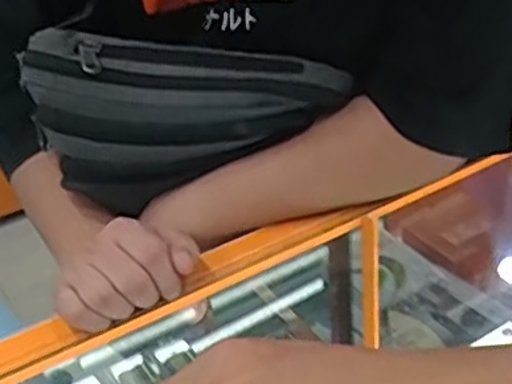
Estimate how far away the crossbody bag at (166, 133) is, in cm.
65.5
